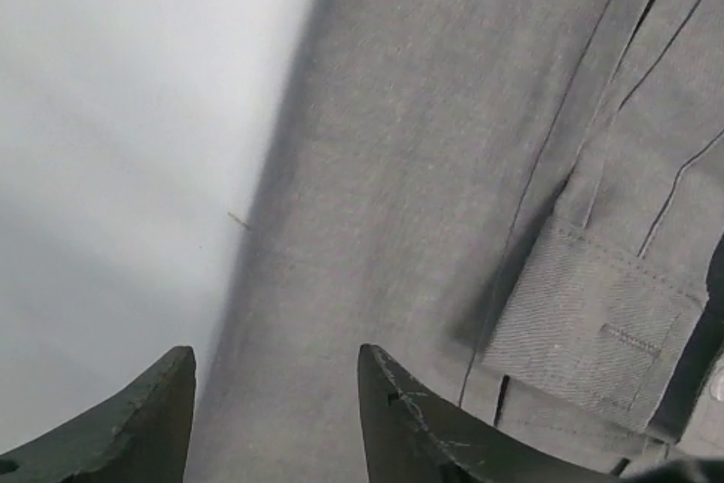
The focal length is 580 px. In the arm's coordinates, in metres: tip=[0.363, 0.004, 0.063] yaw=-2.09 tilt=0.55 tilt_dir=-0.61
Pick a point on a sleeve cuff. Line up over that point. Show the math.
Sleeve cuff: pixel (595, 326)
Where the gripper would land: (265, 295)
Error right in the image: about 0.117 m
Error up in the image: about -0.016 m
Image right, in the arm's axes = (cos(yaw), sin(yaw)) = (cos(-2.09), sin(-2.09)) = (-0.496, -0.868)
Image up, in the arm's axes = (-sin(yaw), cos(yaw)) = (0.868, -0.496)
Move = error right * image right + error up * image up = 0.117 * (-0.496, -0.868) + (-0.016) * (0.868, -0.496) = (-0.072, -0.094) m
Target = tip + move = (0.363, 0.004) + (-0.072, -0.094) = (0.291, -0.090) m
Length of the move = sqrt((-0.072)^2 + (-0.094)^2) = 0.118 m
Lined up before moving (within 0.02 m)? 0.118 >= 0.02, so no
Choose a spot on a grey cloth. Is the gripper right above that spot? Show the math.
Grey cloth: pixel (473, 66)
Where the gripper would land: (265, 295)
Error right in the image: about 0.063 m
Error up in the image: about 0.071 m
Image right, in the arm's axes = (cos(yaw), sin(yaw)) = (cos(-2.09), sin(-2.09)) = (-0.496, -0.868)
Image up, in the arm's axes = (-sin(yaw), cos(yaw)) = (0.868, -0.496)
Move = error right * image right + error up * image up = 0.063 * (-0.496, -0.868) + 0.071 * (0.868, -0.496) = (0.030, -0.090) m
Target = tip + move = (0.363, 0.004) + (0.030, -0.090) = (0.393, -0.086) m
Length of the move = sqrt(0.030^2 + (-0.090)^2) = 0.095 m
Lined up (within 0.02 m)? 0.095 >= 0.02, so no
